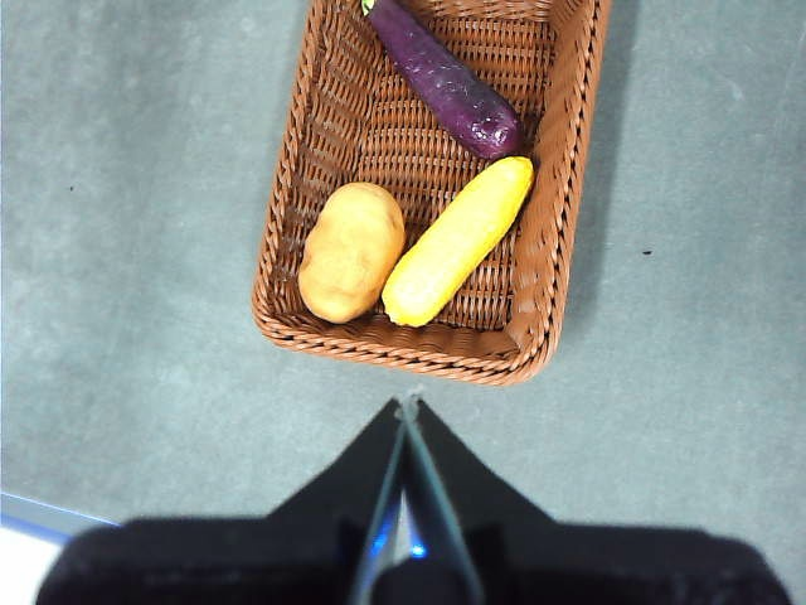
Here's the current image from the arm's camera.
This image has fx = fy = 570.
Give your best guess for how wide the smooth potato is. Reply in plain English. 0.056 meters or so.
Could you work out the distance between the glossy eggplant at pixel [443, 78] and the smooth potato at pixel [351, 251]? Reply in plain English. Best guess: 0.130 meters.
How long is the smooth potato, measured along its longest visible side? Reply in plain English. I'd guess 0.091 meters.
